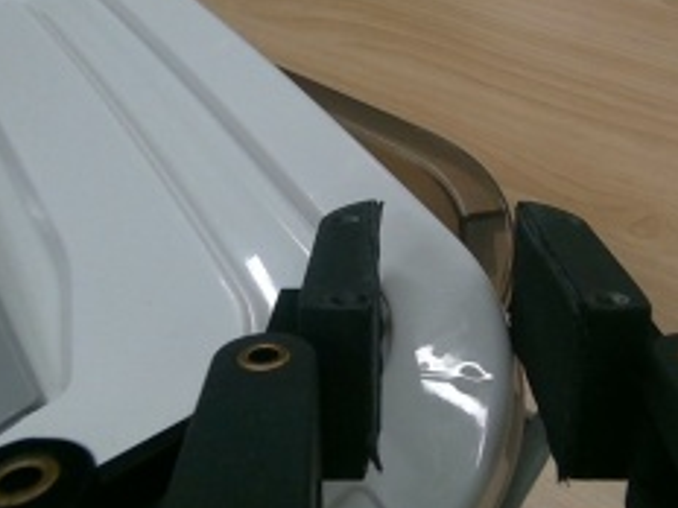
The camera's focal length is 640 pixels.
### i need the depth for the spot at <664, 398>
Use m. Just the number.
0.065

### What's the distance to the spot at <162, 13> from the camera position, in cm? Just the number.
18.9

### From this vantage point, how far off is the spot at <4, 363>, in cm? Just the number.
10.5

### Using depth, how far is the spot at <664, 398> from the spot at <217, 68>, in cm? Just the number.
13.7

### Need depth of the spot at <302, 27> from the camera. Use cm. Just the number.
40.4

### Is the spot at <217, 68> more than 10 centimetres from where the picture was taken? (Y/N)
Y

